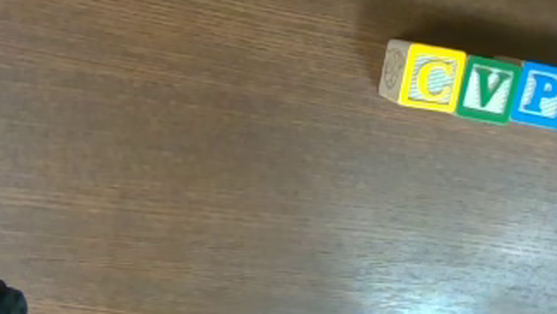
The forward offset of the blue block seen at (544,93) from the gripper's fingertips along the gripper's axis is 18.2 cm.
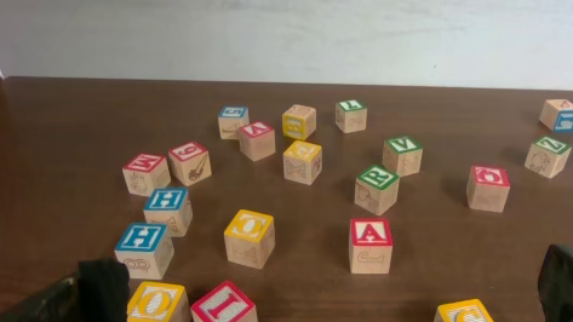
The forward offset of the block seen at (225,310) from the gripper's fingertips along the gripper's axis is 10.1 cm.
